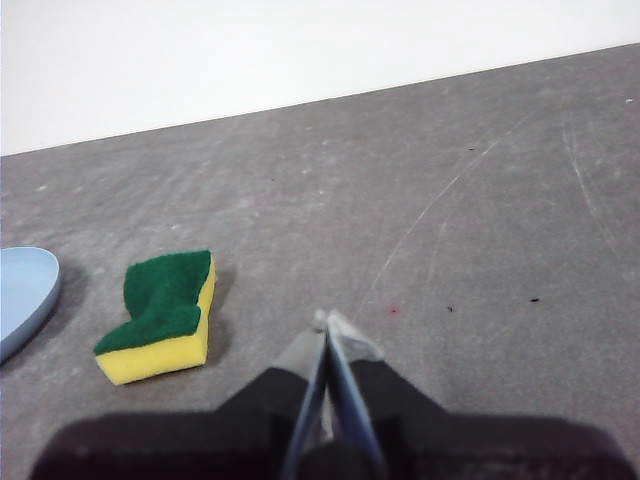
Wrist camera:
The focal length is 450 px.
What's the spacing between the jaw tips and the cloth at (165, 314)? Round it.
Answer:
8 inches
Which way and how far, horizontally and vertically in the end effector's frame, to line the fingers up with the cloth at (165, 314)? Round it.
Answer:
4 inches left / 3 inches down
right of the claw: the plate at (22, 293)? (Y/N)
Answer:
N
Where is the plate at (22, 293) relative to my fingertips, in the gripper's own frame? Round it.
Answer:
11 inches left / 5 inches down / 10 inches forward
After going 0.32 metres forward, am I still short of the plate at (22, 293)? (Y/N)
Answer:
N
